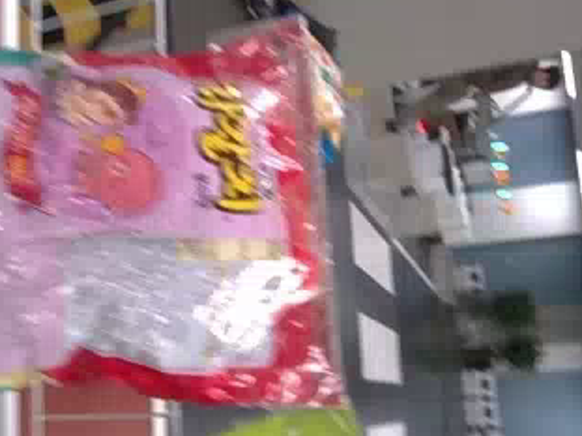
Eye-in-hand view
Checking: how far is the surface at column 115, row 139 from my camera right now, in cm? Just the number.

27.8

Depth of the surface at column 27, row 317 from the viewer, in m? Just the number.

0.251

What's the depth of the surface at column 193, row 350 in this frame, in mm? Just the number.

289

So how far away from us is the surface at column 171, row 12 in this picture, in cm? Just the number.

113.4

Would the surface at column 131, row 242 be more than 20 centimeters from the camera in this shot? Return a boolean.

true

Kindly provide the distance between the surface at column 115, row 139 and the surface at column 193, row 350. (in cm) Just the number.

8.9

